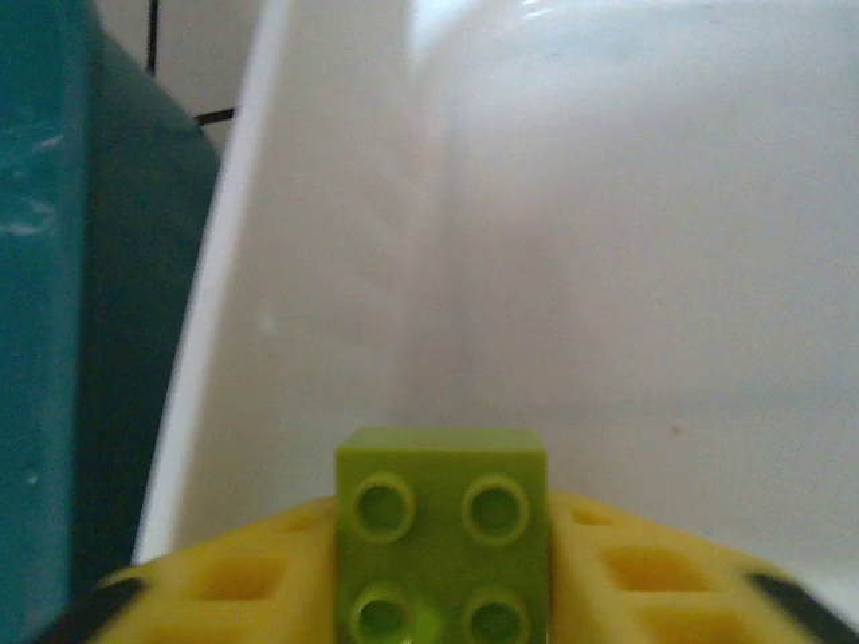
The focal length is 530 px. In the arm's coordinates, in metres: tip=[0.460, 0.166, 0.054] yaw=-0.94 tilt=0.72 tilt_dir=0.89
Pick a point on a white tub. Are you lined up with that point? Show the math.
White tub: pixel (568, 220)
Going straight down, the gripper lands at: (440, 523)
Offset right in the picture ≈ 0.027 m
Offset up in the picture ≈ 0.069 m
Picture right, in the arm's axes = (cos(yaw), sin(yaw)) = (cos(-0.94), sin(-0.94)) = (0.590, -0.808)
Picture up, in the arm's axes = (-sin(yaw), cos(yaw)) = (0.808, 0.590)
Move = offset right · picture right + offset up · picture up = 0.027 · (0.590, -0.808) + 0.069 · (0.808, 0.590) = (0.072, 0.019) m
New position = tip + move = (0.460, 0.166) + (0.072, 0.019) = (0.532, 0.185) m
Distance to move = √(0.072² + 0.019²) = 0.074 m
Lined up (within 0.02 m)? 0.074 ≥ 0.02, so no
